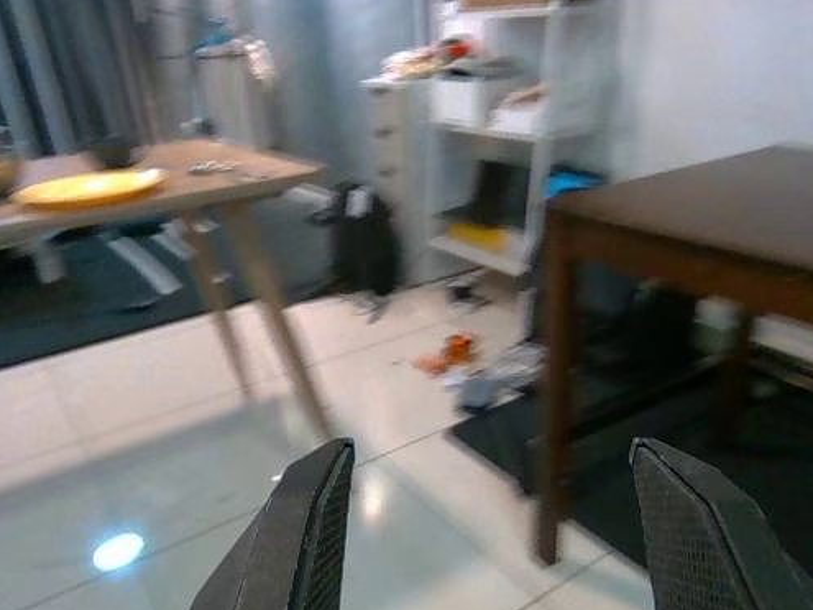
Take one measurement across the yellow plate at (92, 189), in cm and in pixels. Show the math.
True span ≈ 21.4 cm
Opposite edges: (12, 199), (164, 181)
Span in pixels = √((164 − 12)² + (199 − 181)²) = 153 px
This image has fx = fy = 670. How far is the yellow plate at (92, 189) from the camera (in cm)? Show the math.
Distance from the camera = focal length × true span / span in pixels = 670 × 21.4 / 153 = 93.7 cm
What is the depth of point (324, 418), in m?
1.313
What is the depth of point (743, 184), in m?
0.961
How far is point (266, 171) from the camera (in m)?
1.054
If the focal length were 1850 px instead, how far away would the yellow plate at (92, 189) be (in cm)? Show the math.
Distance from the camera = focal length × true span / span in pixels = 1850 × 21.4 / 153 = 258.8 cm
